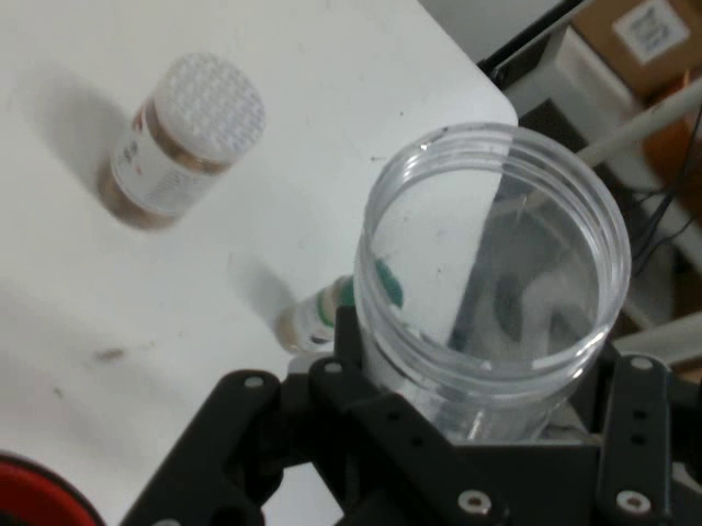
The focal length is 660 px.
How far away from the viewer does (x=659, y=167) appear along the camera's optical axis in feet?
3.894

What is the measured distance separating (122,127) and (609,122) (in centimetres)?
95.2

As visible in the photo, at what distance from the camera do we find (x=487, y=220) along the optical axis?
7.25 inches

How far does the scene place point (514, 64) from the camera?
4.103 feet

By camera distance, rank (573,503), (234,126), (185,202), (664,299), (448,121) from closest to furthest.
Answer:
(573,503)
(234,126)
(185,202)
(448,121)
(664,299)

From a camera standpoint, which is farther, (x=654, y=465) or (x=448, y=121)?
(x=448, y=121)

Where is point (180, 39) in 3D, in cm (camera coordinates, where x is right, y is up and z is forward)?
(-13.9, 18.1, 54.3)

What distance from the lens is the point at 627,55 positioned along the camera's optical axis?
122.1 cm

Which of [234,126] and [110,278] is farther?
[110,278]

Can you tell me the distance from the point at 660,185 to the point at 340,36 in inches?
31.03

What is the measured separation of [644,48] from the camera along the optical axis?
3.949 ft

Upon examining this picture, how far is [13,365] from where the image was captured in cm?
38.2

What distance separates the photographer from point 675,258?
159.2cm

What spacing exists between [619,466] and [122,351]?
0.369m

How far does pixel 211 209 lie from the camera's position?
0.503m

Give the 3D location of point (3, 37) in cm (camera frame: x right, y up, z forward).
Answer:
(-23.4, 15.1, 44.9)

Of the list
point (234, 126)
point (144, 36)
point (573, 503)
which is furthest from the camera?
point (144, 36)

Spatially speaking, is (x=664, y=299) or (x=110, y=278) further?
(x=664, y=299)

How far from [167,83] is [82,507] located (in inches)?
8.89

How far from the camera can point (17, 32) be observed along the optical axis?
1.498 feet

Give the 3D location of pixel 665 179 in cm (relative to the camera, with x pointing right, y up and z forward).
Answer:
(56.1, 14.9, 120.0)

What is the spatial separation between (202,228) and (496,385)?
37.7cm

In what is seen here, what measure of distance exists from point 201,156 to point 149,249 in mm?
105
